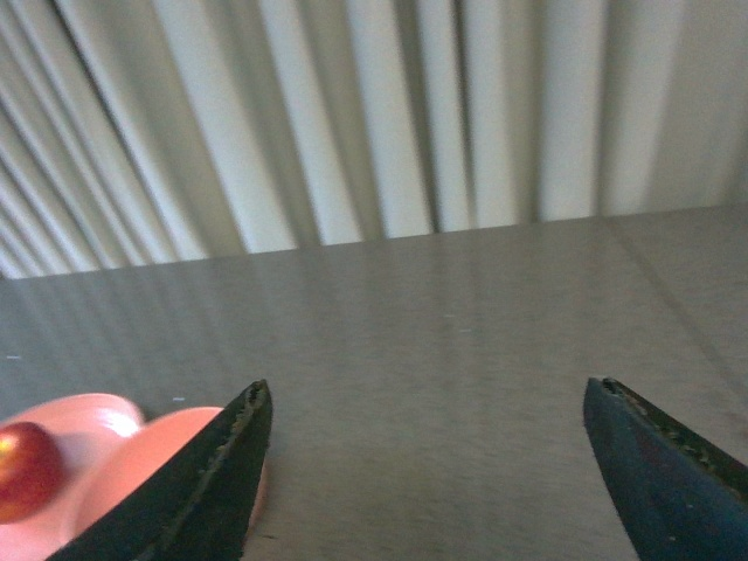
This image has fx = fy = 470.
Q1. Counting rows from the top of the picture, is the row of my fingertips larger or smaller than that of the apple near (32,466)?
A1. smaller

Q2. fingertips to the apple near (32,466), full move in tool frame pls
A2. left 11.6 in, down 10.0 in, forward 7.1 in

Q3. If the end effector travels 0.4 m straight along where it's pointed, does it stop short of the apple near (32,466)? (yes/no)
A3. no

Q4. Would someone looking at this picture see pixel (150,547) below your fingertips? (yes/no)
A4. yes

